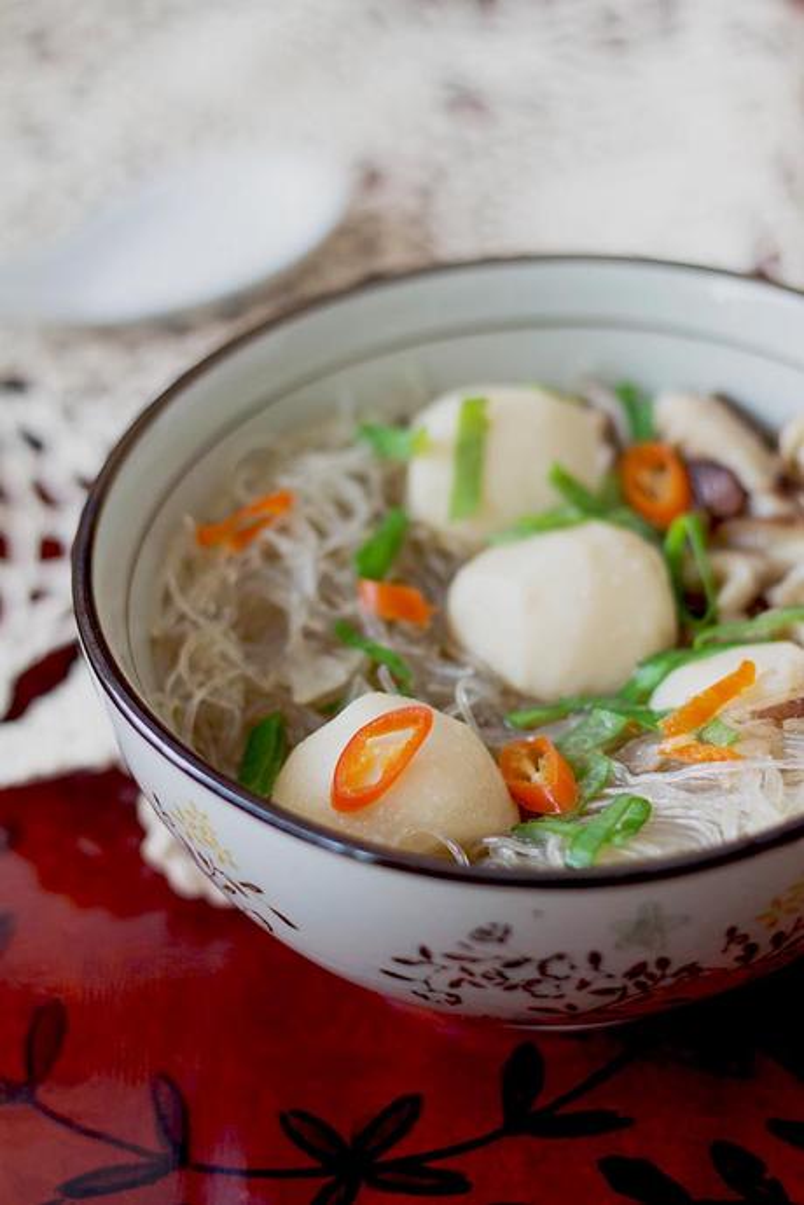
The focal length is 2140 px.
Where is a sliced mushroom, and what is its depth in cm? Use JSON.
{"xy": [717, 437], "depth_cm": 38.0}
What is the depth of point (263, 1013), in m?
0.33
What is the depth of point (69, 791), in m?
0.37
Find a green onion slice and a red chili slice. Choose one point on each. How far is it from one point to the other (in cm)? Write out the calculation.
Green onion slice: at (591, 830), depth ≈ 29.9 cm
Red chili slice: at (378, 757), depth ≈ 30.9 cm
Difference in the image plane ≈ 3.1 cm
Depth difference = 30.9 - 29.9 = 1.0 cm
Total distance = √(difference in the image plane² + depth difference²) = √(3.1² + 1.0²) = 3.3 cm
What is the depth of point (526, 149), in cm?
50.5
